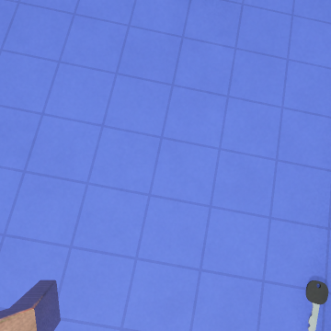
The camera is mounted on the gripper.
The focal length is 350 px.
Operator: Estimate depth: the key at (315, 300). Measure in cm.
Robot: Looks like 30.5 centimeters.
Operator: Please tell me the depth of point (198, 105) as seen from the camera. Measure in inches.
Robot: Somewhere near 14.0 inches.
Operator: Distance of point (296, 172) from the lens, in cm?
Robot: The depth is 33.9 centimeters.
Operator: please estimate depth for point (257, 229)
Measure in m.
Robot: Point (257, 229) sits about 0.324 meters away.
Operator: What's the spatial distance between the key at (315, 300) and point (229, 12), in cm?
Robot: I'd say 31.2 centimeters.
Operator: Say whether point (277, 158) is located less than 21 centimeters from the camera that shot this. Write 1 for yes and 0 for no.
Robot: 0
